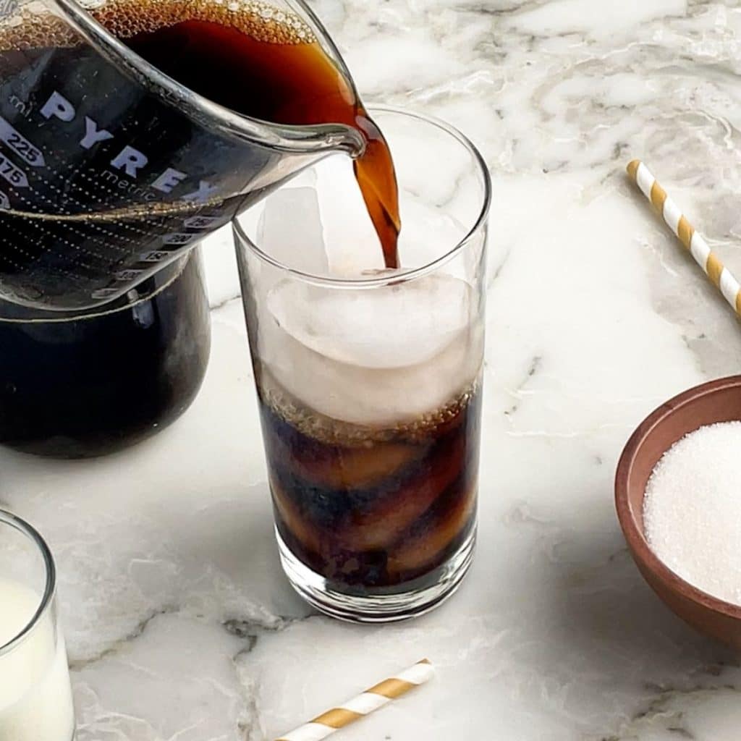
**10in: is the rim of drinking glass at (x=403, y=272) farther than that from the camera?
[a] No
[b] Yes**
b

**Need depth of the clear glass tumbler at (x=371, y=374) from the camera.
[a] 24.4in
[b] 9.0in
[c] 14.9in
[d] 40.2in**
a

**Any idea how far the base of drinking glass at (x=378, y=595) is from the rim of drinking glass at (x=403, y=272)?
[a] 13.7in
[b] 22.5in
[c] 8.3in
[d] 5.0in**
d

**is the point at (x=287, y=107) more distant from the lens than the point at (x=536, y=436)
[a] No
[b] Yes**
a

**Quick one: the base of drinking glass at (x=378, y=595) or the point at (x=705, y=318), which is farther out from the camera?
[a] the base of drinking glass at (x=378, y=595)
[b] the point at (x=705, y=318)**
b

**Give me the range from the camera to the point at (x=708, y=448).
[a] 41.6in
[b] 27.2in
[c] 63.7in**
b

